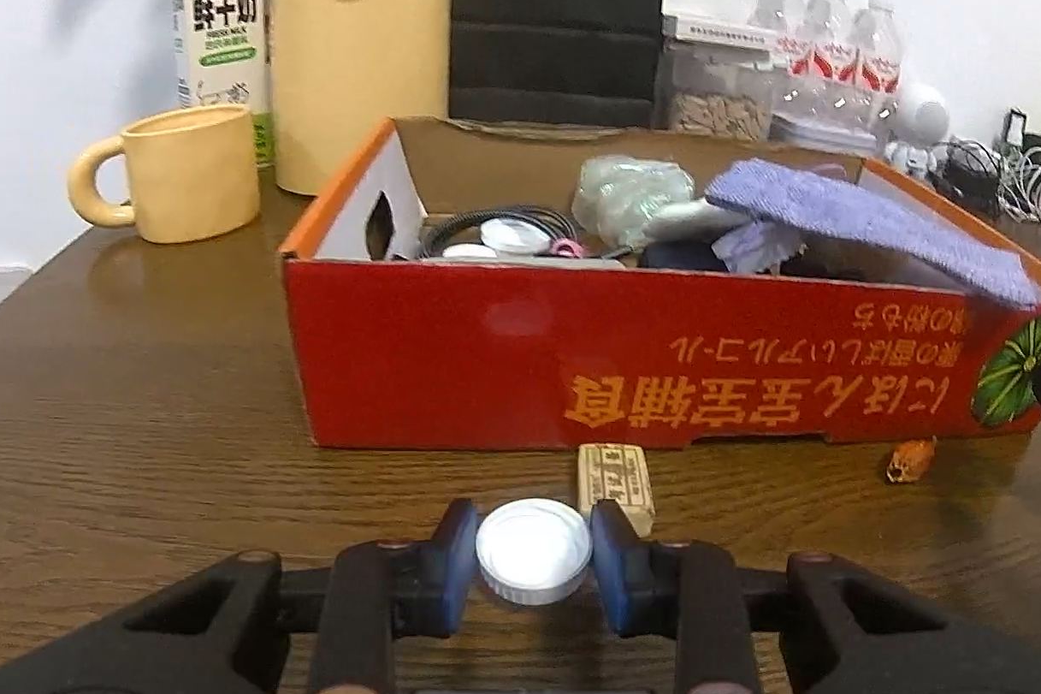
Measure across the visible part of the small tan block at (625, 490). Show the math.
Actual size: about 2.3 cm
Opposite edges: (576, 490), (652, 490)
Apparent size = 652 - 576 = 76 px
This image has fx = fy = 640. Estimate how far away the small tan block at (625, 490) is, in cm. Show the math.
Distance = focal length * actual size / apparent size = 640 * 2.3 / 76 = 19.4 cm
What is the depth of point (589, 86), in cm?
54.9
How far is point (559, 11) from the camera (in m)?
0.516
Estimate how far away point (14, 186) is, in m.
0.635
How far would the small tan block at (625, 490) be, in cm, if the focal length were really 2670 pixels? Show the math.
Distance = focal length * actual size / apparent size = 2670 * 2.3 / 76 = 80.8 cm
